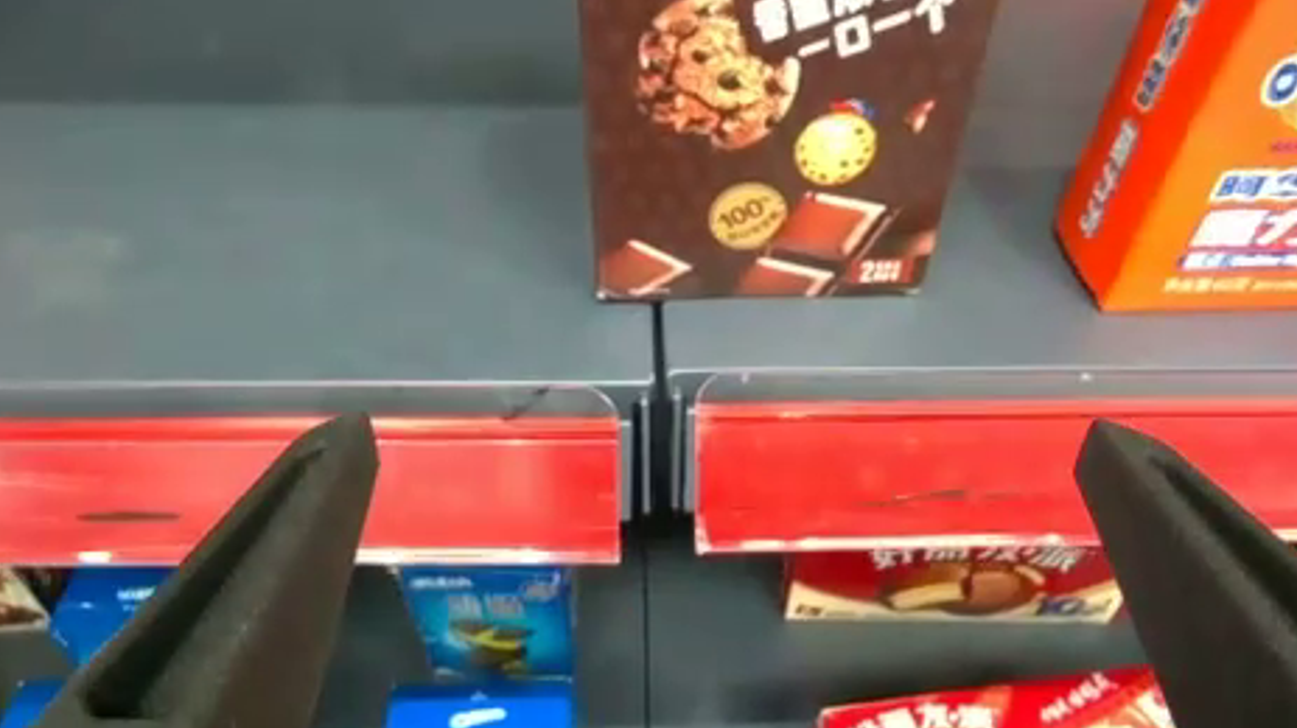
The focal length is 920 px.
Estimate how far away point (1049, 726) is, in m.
0.491
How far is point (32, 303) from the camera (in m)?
0.253
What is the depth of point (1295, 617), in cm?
8.9
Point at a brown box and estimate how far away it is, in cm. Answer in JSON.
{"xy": [780, 79], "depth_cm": 20.6}
